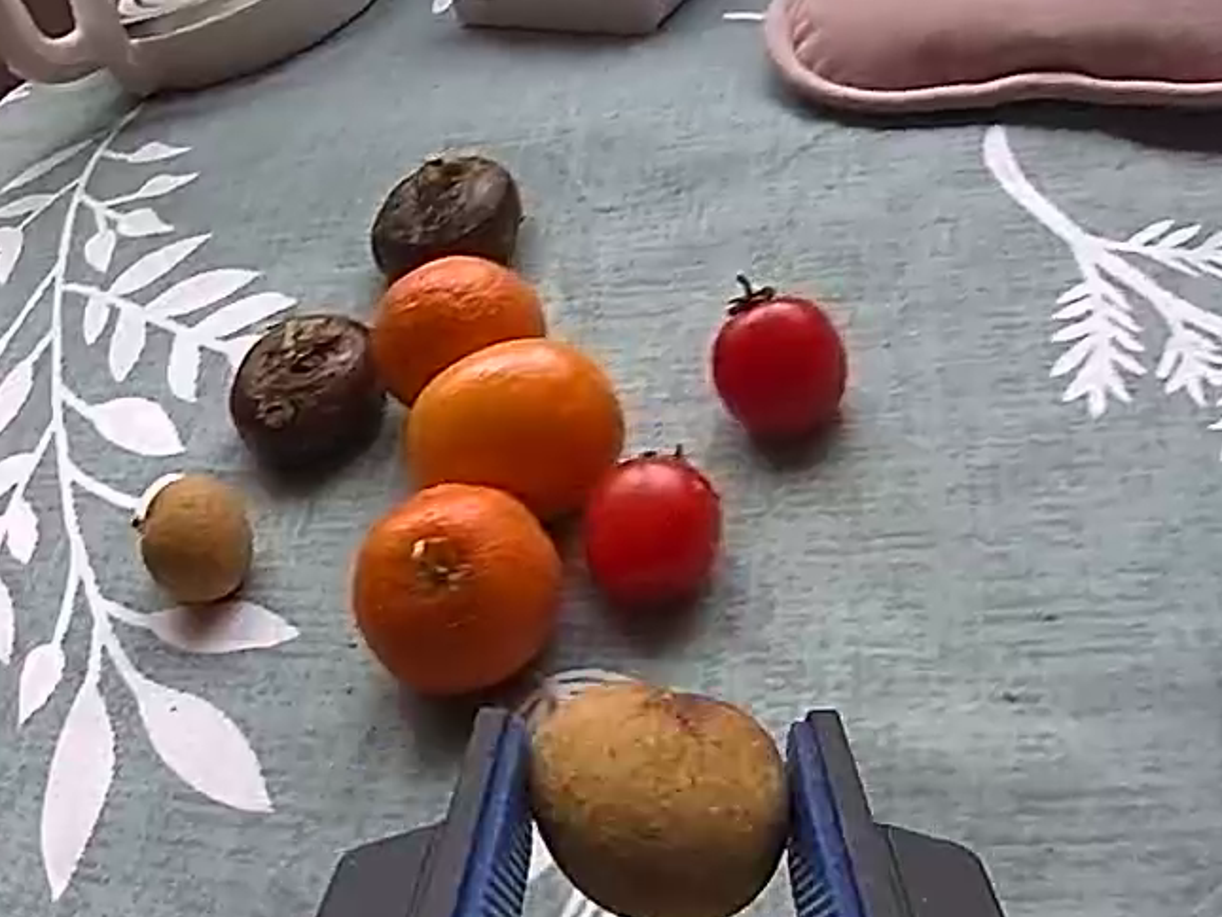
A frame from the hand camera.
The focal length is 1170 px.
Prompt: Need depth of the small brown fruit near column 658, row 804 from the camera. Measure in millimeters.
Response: Its depth is about 108 millimeters.

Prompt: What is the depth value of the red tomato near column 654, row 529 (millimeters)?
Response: Roughly 215 millimeters from the viewpoint.

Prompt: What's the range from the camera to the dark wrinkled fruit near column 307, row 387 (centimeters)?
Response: 26.8 centimeters from the camera.

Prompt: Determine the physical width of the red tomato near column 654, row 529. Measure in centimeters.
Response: About 2.7 centimeters.

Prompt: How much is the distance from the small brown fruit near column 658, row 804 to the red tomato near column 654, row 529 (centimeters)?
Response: Estimated: 10.9 centimeters.

